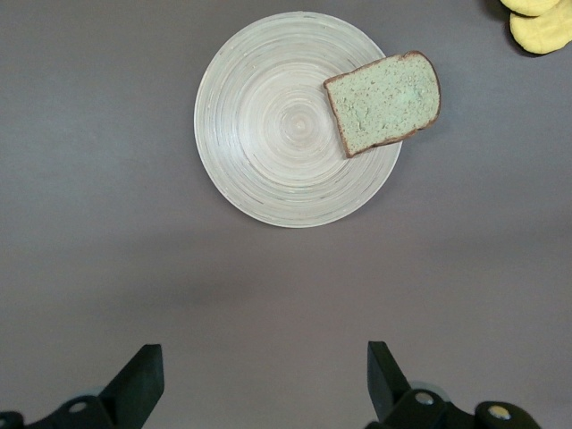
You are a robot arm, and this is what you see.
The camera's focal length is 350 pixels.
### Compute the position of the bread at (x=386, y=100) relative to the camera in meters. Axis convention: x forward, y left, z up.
(0.477, -0.135, 0.163)

